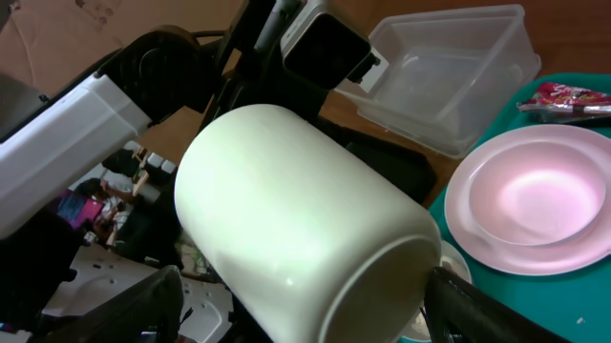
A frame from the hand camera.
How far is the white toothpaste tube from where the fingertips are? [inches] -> I can't see the white toothpaste tube here.
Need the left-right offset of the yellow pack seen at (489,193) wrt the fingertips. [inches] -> I don't see the yellow pack anywhere in the frame.
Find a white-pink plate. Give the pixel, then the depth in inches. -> (530,204), 13.7 inches
